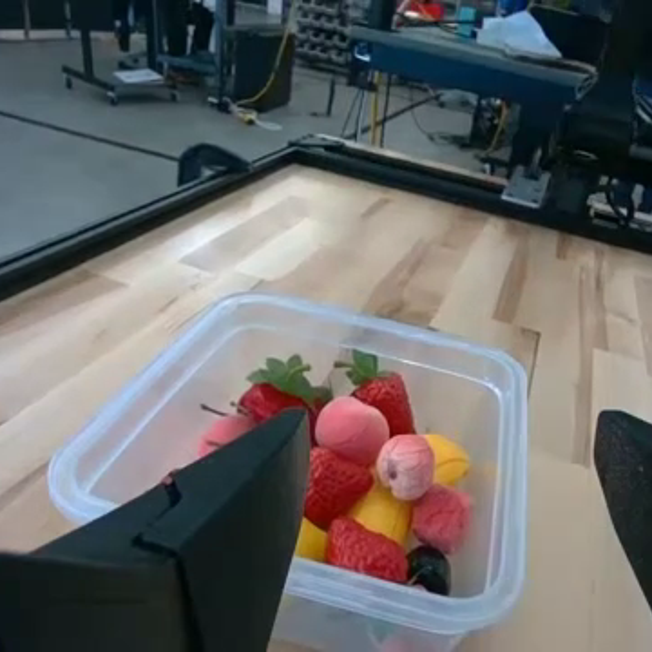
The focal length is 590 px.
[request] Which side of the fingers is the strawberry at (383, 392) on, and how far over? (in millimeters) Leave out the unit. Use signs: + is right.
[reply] -21
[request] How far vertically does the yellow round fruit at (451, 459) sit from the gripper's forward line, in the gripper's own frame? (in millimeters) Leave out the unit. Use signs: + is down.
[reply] 118
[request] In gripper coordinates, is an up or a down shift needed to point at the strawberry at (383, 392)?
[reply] down
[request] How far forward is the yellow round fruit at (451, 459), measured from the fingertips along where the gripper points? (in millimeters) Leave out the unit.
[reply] 179
